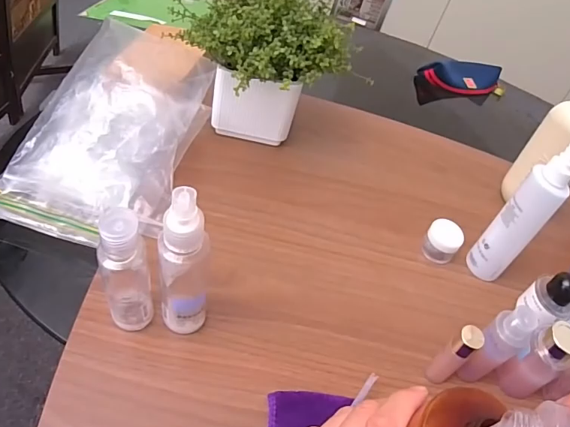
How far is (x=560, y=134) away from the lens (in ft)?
1.57

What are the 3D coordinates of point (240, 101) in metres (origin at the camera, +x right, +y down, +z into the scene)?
(-0.052, -0.127, 0.509)

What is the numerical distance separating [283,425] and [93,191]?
284 mm

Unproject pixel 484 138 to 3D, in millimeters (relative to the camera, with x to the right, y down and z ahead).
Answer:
(341, -141, 745)

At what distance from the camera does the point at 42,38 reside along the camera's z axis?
1.48m

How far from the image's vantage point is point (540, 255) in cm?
52.3

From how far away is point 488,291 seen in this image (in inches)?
18.39

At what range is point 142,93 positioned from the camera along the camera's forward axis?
0.45m

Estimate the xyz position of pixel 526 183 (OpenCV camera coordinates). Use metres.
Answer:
(0.228, -0.036, 0.399)

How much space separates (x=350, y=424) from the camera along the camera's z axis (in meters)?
0.24

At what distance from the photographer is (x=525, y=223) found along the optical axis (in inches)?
16.20

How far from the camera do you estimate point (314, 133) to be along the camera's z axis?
0.59m

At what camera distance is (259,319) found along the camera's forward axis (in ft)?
1.30
